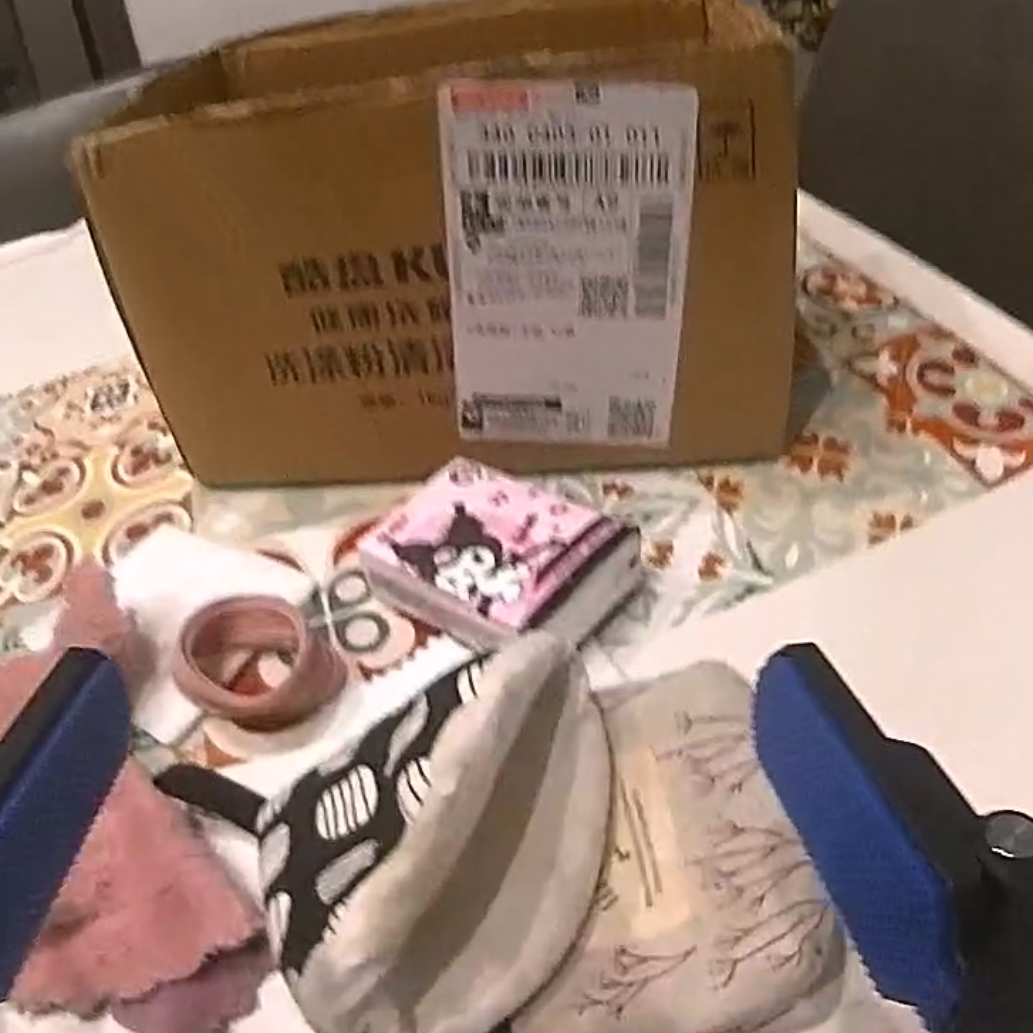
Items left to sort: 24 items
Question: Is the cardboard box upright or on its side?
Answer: Upright

Question: Straight-line distance, the open cardboard box at <428, 257> to the beige pouch at <712, 897>, in inches? Number only.
Answer: 7.7

Question: Tell me which of the pink cartoon tissue pack at <499, 556> and the beige pouch at <712, 897> sits nearer to the lens.
Answer: beige pouch

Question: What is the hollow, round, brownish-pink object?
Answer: A roll of tape

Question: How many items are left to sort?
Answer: There are 24 items left to sort.

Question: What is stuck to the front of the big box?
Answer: A white shipping label is stuck to the front of the box.

Question: Between the black-and-white patterned pouch at <414, 854> and the open cardboard box at <428, 257>, which is further from where the shot was taken?
Answer: open cardboard box

